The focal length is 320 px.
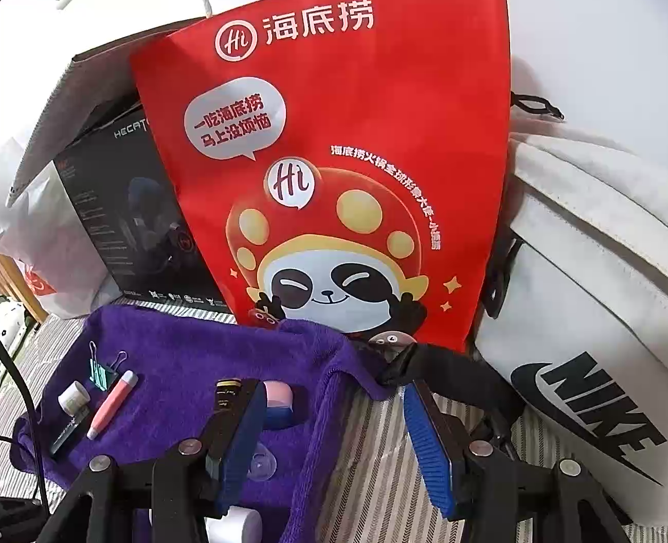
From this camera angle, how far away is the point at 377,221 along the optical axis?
18.9 cm

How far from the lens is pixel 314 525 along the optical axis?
151 millimetres

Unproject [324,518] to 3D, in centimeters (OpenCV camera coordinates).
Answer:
(-0.7, 16.5, 16.6)

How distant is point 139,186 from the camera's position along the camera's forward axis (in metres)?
0.244

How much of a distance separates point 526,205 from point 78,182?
1.368 feet

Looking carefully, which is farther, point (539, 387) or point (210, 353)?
point (210, 353)

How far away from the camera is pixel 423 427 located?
0.090 metres

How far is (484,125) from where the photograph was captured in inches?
5.38

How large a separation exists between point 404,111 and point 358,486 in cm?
23.5

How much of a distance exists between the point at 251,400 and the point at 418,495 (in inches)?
6.21

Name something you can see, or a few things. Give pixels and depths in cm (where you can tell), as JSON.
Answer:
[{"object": "white Nike bag", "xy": [612, 342]}, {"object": "black headset box", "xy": [134, 213], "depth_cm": 27.0}, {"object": "red panda bag", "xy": [329, 162], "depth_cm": 17.7}]

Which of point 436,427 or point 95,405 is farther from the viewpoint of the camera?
point 95,405

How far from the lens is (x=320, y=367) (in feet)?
0.775

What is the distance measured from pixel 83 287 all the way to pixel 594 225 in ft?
1.756

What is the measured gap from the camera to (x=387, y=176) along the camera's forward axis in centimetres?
17.1

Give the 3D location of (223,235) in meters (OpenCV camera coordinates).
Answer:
(-0.086, -0.029, 0.235)

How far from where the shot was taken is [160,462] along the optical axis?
0.060 metres
